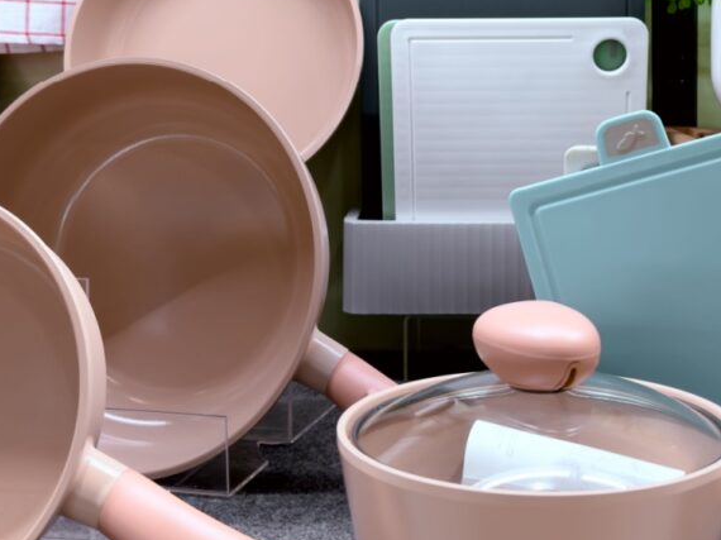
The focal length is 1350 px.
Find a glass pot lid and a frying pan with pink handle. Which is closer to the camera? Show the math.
Glass pot lid: pixel (540, 417), depth ≈ 59.6 cm
Frying pan with pink handle: pixel (176, 245), depth ≈ 86.2 cm
Depths: 59.6 < 86.2
Closer: glass pot lid
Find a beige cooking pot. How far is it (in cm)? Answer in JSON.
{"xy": [634, 477], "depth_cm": 56.1}
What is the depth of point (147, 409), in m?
0.822
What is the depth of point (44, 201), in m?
0.860
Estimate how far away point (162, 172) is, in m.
0.868
